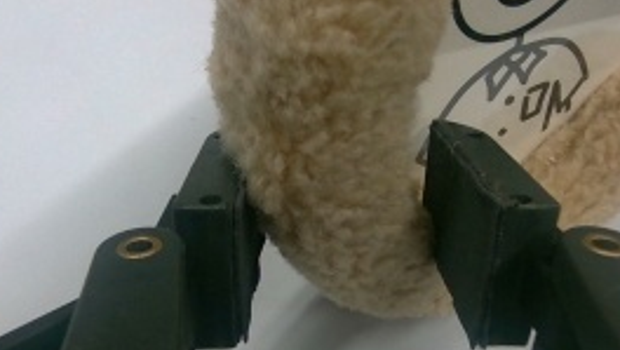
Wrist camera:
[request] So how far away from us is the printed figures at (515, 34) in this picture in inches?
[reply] 4.1 inches.
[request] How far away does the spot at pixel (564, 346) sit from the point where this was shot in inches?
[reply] It's about 2.6 inches away.
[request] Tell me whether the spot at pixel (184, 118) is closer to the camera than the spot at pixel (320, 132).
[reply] no
